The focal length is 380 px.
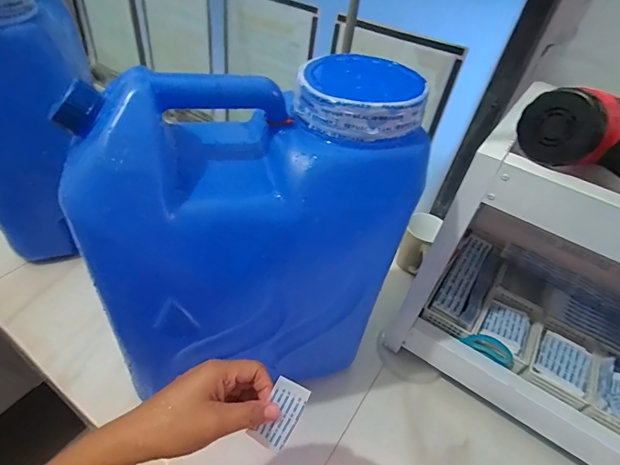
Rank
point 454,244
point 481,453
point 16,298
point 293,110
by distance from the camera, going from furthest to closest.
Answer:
point 16,298, point 481,453, point 454,244, point 293,110

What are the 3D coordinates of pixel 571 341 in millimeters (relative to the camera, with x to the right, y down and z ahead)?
(374, 157, 566)

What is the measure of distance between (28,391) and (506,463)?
1.070 m

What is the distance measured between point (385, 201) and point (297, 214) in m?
0.089

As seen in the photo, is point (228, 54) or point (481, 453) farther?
point (228, 54)

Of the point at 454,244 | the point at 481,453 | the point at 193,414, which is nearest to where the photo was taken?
the point at 193,414

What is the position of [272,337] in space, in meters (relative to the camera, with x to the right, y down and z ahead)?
(-0.042, 0.114, 0.410)

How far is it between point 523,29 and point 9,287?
864 mm

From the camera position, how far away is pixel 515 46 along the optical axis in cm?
54.4

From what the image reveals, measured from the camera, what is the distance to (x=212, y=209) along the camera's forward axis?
302mm

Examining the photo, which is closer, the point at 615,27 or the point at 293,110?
the point at 293,110

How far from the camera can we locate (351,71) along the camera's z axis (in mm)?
349

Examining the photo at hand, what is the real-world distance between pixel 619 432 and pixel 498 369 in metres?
0.142

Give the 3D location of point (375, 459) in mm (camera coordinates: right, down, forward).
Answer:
(85, 297, 502)

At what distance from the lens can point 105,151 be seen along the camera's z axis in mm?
264

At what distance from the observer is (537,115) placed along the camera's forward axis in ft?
1.234

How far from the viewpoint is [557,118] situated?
0.368 meters

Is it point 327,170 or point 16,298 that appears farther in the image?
point 16,298

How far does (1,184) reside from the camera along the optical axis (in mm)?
582

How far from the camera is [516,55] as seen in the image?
55.0cm

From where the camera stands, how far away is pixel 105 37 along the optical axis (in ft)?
3.836

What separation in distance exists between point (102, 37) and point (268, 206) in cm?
120.4

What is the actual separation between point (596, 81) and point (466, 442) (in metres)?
0.545
